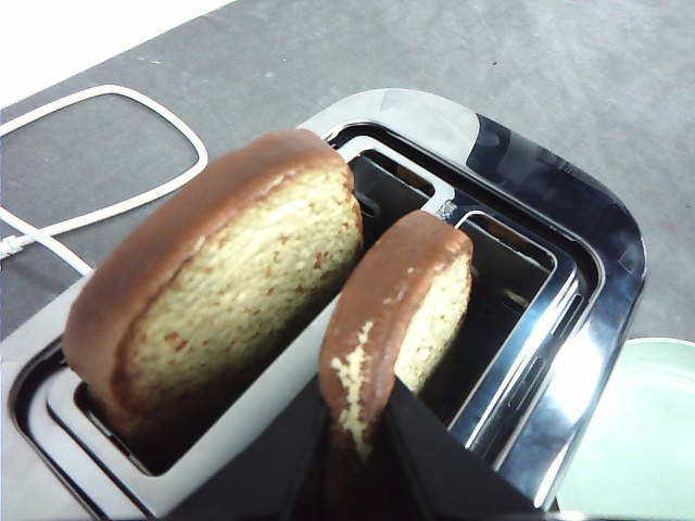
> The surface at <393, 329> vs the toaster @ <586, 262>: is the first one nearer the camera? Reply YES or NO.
YES
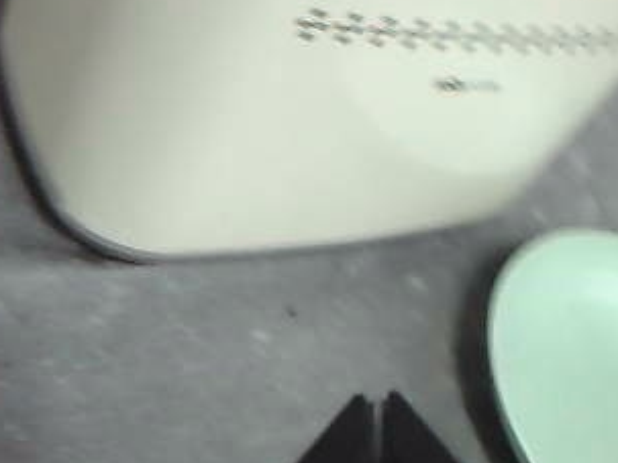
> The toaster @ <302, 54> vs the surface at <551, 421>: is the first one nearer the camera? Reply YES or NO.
YES
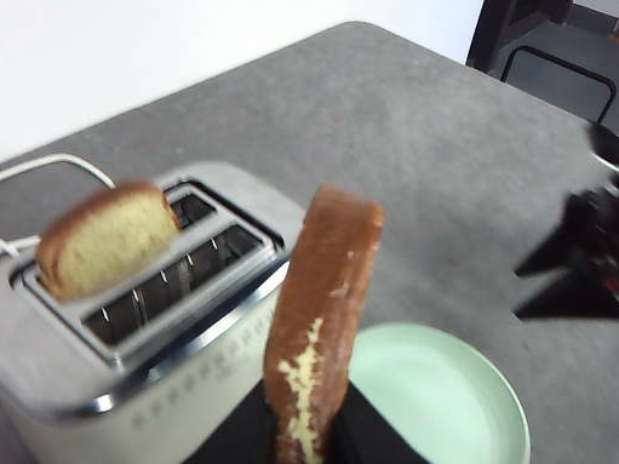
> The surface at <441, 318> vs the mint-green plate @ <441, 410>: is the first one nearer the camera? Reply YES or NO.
NO
